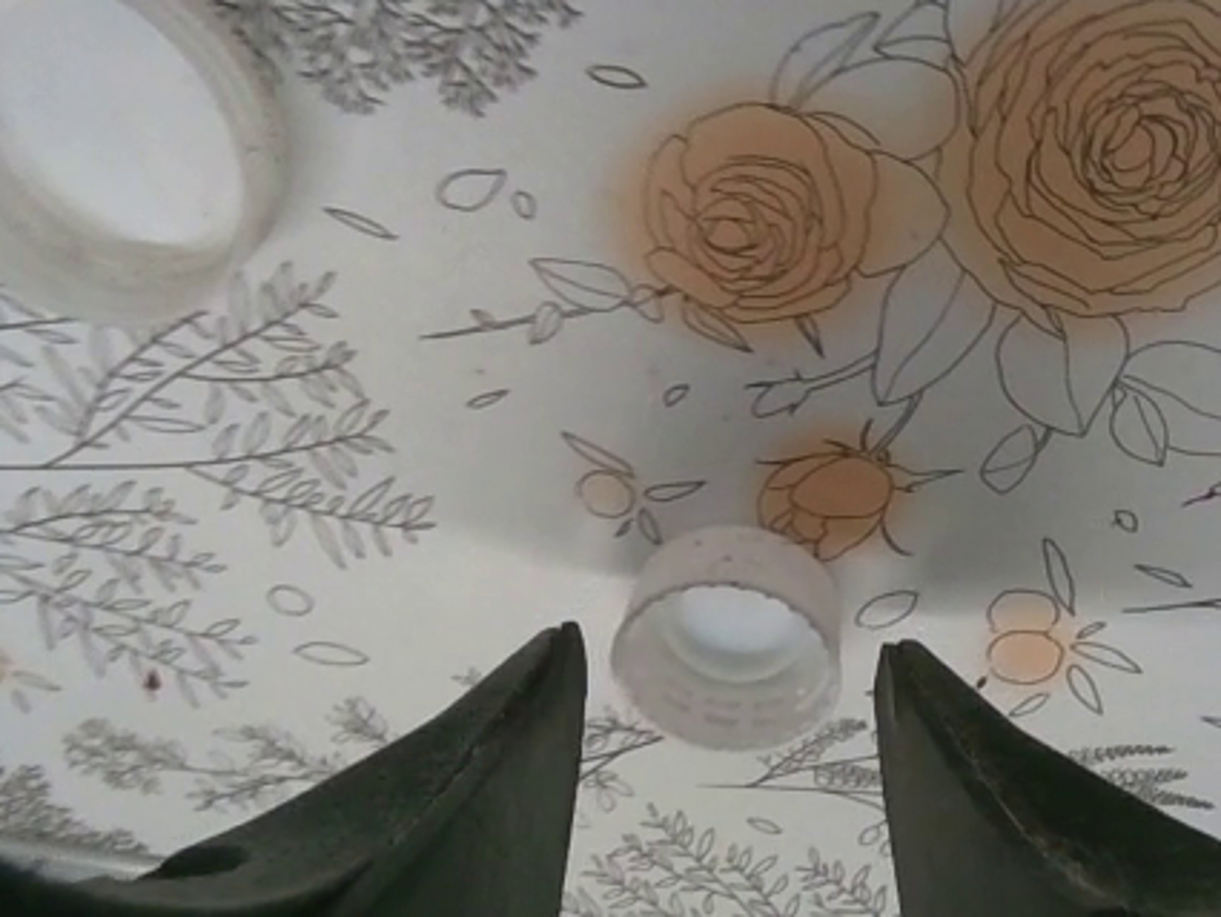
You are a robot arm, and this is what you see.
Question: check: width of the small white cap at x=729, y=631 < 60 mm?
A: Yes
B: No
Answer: A

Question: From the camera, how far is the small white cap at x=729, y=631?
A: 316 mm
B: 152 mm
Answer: B

